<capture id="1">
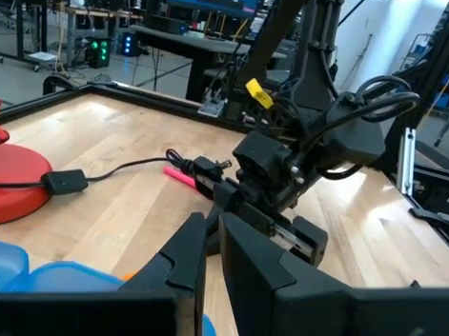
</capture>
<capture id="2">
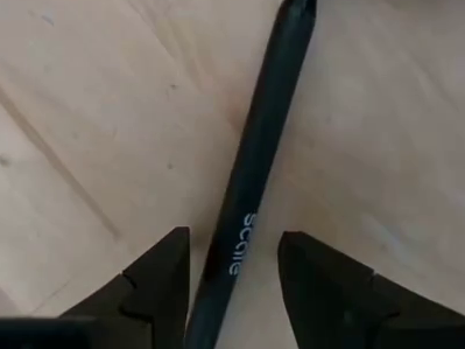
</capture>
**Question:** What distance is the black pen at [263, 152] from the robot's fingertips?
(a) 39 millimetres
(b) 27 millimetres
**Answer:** (b)

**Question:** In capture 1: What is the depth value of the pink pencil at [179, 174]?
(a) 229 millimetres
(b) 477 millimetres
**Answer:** (b)

